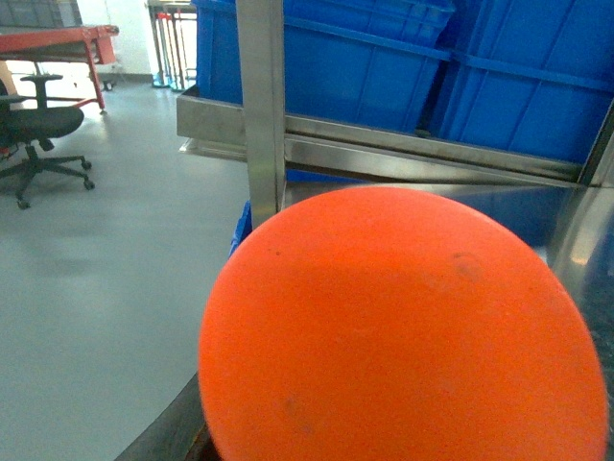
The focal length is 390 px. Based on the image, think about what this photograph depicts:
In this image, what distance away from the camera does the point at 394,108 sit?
2.543 ft

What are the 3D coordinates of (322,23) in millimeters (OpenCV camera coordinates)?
(16, -377, 674)

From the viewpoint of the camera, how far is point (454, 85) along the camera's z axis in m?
0.716

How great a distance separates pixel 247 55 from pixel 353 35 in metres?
0.218

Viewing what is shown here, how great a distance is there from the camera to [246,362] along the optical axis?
0.061 meters

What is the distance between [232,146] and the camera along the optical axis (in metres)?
0.712

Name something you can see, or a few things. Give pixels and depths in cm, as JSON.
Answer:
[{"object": "orange capacitor", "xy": [403, 330], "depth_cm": 5.9}]

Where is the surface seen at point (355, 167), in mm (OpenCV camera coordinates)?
(75, -129, 699)

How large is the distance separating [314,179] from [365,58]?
24.5 centimetres

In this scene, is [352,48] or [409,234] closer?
[409,234]

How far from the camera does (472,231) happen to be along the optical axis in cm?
7.0

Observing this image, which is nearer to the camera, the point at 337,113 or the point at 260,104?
the point at 260,104

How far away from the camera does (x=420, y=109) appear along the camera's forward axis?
2.550ft

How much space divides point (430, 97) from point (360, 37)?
8.90 inches

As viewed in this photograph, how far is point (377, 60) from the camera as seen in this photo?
28.51 inches

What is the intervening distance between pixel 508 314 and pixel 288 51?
751 mm

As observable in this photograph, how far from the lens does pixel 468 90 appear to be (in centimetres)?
70.4

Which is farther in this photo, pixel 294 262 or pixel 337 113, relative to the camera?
pixel 337 113
